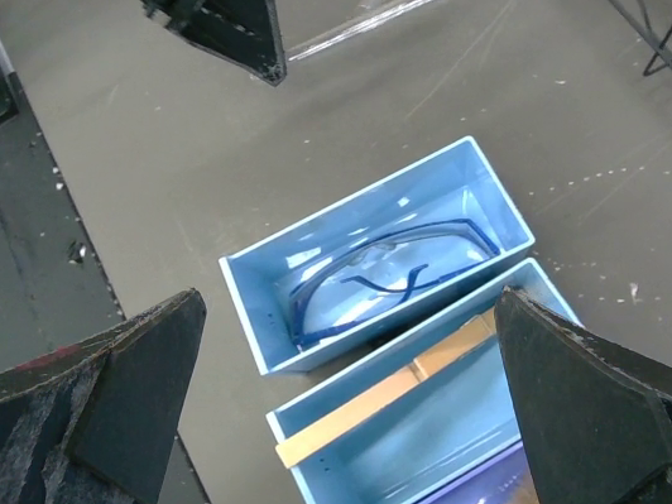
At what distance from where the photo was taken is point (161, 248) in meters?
0.40

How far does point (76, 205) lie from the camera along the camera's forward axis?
1.401ft

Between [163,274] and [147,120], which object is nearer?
[163,274]

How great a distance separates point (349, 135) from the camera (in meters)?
0.39

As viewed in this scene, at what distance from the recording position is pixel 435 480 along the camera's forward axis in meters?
0.26

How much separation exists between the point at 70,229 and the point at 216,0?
0.24 metres

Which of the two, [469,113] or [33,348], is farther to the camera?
[33,348]

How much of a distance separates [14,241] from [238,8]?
0.29 m

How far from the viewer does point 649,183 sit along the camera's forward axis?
32.4cm

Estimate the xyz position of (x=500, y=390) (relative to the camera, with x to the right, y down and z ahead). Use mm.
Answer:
(105, 88, 311)

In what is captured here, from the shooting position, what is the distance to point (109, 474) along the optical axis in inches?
3.79

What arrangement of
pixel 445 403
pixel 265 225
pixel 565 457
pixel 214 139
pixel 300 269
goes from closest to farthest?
pixel 565 457 < pixel 445 403 < pixel 300 269 < pixel 265 225 < pixel 214 139

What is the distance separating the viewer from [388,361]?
11.35 inches

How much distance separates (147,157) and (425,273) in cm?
25.5

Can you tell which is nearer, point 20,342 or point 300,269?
point 300,269

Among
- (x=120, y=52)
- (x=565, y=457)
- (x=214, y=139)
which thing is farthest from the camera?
(x=120, y=52)

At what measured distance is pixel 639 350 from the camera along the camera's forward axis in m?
0.30

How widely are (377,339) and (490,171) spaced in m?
0.14

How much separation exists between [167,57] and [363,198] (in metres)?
0.26

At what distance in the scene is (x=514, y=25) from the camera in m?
0.38

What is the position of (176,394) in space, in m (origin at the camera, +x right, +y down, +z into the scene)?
(-0.041, 0.037, 0.130)

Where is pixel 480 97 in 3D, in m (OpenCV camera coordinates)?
(0.110, -0.117, 0.368)

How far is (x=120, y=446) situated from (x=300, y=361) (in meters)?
0.19
